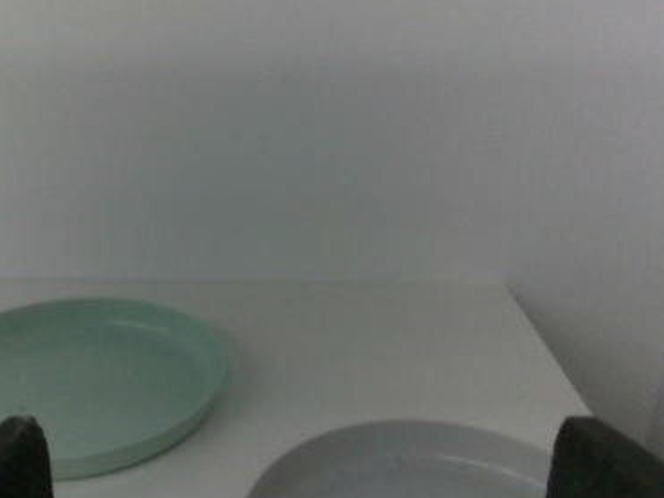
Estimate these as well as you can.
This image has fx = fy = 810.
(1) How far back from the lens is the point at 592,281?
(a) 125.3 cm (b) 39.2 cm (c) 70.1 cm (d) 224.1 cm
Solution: c
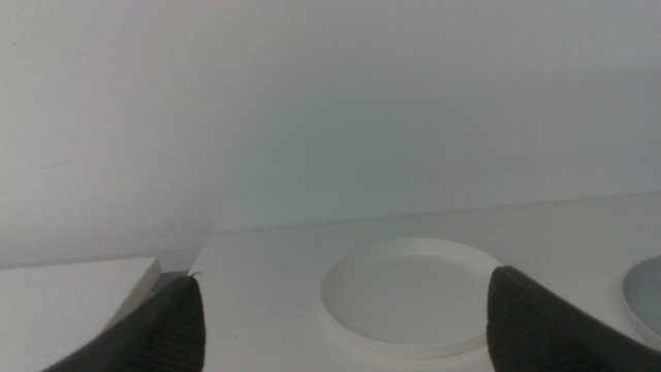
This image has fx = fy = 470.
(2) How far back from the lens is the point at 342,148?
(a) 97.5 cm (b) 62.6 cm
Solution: b
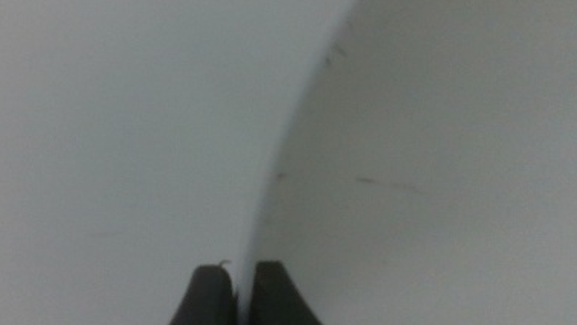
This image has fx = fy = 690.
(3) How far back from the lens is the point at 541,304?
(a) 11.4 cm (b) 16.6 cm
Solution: b
